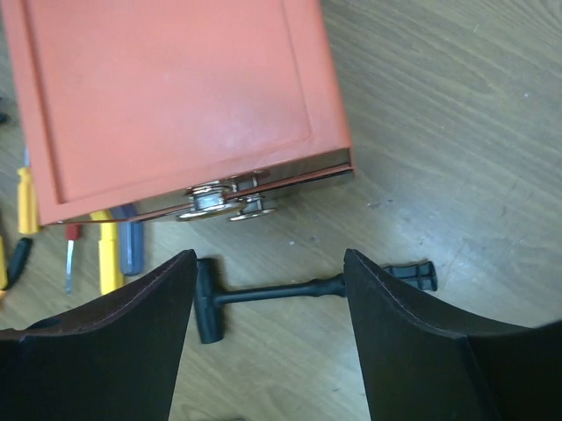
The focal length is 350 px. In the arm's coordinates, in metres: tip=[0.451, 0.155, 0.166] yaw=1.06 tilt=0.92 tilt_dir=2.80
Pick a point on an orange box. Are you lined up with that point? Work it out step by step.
Orange box: pixel (151, 98)
Where the gripper would land if lowered vertically: (314, 241)
Offset right in the image ~ -0.057 m
Offset up in the image ~ 0.076 m
Image right, in the arm's axes = (cos(yaw), sin(yaw)) = (cos(1.06), sin(1.06)) = (0.489, 0.872)
Image up, in the arm's axes = (-sin(yaw), cos(yaw)) = (-0.872, 0.489)
Move = offset right * image right + offset up * image up = -0.057 * (0.489, 0.872) + 0.076 * (-0.872, 0.489) = (-0.094, -0.013) m
Goal = tip + move = (0.451, 0.155) + (-0.094, -0.013) = (0.357, 0.142) m
Length of the move = sqrt((-0.094)**2 + (-0.013)**2) = 0.095 m
Lined up (within 0.02 m)? 0.095 >= 0.02, so no
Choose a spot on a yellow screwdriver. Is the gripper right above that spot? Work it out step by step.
Yellow screwdriver: pixel (111, 280)
Where the gripper would land if lowered vertically: (314, 241)
Offset right in the image ~ -0.191 m
Offset up in the image ~ -0.036 m
Image right, in the arm's axes = (cos(yaw), sin(yaw)) = (cos(1.06), sin(1.06)) = (0.489, 0.872)
Image up, in the arm's axes = (-sin(yaw), cos(yaw)) = (-0.872, 0.489)
Move = offset right * image right + offset up * image up = -0.191 * (0.489, 0.872) + (-0.036) * (-0.872, 0.489) = (-0.062, -0.184) m
Goal = tip + move = (0.451, 0.155) + (-0.062, -0.184) = (0.389, -0.029) m
Length of the move = sqrt((-0.062)**2 + (-0.184)**2) = 0.194 m
Lined up (within 0.02 m)? 0.194 >= 0.02, so no
